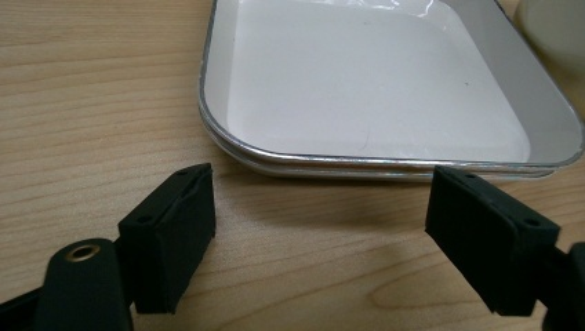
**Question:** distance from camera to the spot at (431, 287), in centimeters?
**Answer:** Around 10.4 centimeters.

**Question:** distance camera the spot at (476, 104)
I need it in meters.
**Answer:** Around 0.147 meters.

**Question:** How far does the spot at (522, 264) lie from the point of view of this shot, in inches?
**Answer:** Around 2.4 inches.

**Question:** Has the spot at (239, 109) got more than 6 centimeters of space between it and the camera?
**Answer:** Yes.

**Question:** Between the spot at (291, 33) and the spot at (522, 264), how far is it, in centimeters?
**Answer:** Around 13.8 centimeters.

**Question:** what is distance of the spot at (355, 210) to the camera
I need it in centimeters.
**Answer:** Around 11.5 centimeters.

